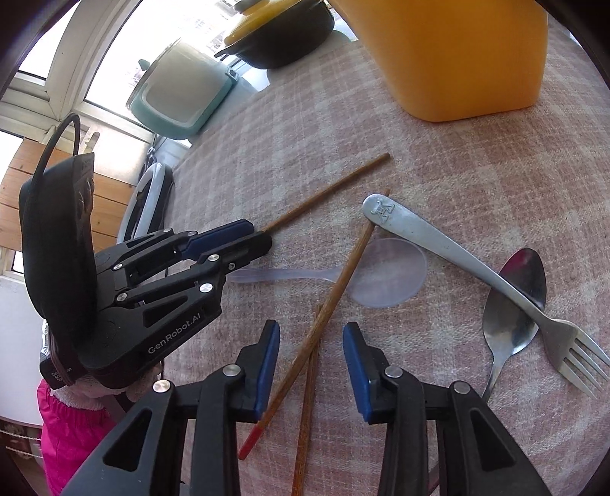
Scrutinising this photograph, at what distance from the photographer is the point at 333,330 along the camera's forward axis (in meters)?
0.13

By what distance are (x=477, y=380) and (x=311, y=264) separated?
11.9 cm

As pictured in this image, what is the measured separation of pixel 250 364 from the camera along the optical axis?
3.33 inches

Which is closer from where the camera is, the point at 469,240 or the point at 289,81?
the point at 469,240

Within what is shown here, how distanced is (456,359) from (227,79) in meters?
0.47

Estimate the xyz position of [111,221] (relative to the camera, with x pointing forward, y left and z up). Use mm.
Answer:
(412, 471, 107)

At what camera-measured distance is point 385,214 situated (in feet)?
0.38

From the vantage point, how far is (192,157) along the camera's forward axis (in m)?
0.30

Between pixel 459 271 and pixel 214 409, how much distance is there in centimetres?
11.9

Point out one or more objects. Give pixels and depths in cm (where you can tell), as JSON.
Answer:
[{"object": "metal spoon", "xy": [507, 328]}, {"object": "red-tipped chopstick", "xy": [335, 290], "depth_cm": 13.0}, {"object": "clear plastic spoon", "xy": [389, 278]}, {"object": "fork", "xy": [457, 252], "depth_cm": 9.8}]

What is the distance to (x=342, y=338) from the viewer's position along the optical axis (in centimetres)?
12.7

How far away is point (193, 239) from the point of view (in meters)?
0.15

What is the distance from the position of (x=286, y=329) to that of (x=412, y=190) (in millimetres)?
116

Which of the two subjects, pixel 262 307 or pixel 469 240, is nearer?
pixel 469 240

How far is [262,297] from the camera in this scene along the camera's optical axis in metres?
0.17

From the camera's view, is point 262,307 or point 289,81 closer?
point 262,307

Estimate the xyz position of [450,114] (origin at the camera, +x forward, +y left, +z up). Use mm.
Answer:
(102, -88, 93)

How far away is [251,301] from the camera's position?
0.17m
